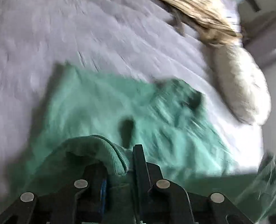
How far from the camera would you say the white fluffy pillow near (243,87) is? Round it. -> The white fluffy pillow near (243,87) sits about 54 centimeters away.
Is the gap between the camera and the green sweatshirt near (109,109) smaller than 18 centimeters? -> No.
Range to the spot at (15,149)? Round it. -> Estimated at 19 centimeters.
